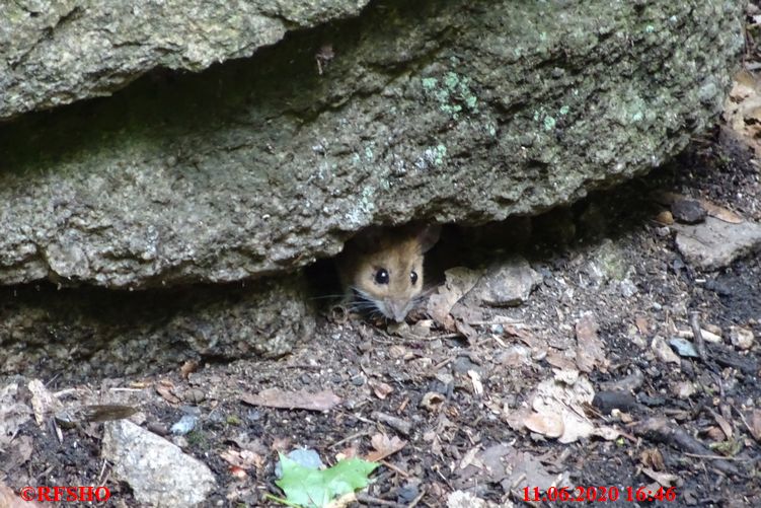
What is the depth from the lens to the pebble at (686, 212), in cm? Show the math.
Edge pixels: (671, 211), (707, 211)
Actual size across the view ≈ 22.5 cm
Size in the image = 707 - 671 = 36 px
Focal length ≈ 880 px
Distance from the camera = focal length * actual size / size in the image = 880 * 22.5 / 36 = 550.0 cm
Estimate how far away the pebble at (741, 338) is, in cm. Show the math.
Edge pixels: (729, 338), (754, 338)
Actual size across the view ≈ 13.8 cm
Size in the image = 754 - 729 = 25 px
Distance from the camera = focal length * actual size / size in the image = 880 * 13.8 / 25 = 485.8 cm
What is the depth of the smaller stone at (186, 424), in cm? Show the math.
Edge pixels: (174, 434), (196, 415)
Actual size across the view ≈ 13.4 cm
Size in the image = sqrt((196 - 174)^2 + (434 - 415)^2) = 29 px
Distance from the camera = focal length * actual size / size in the image = 880 * 13.4 / 29 = 406.6 cm
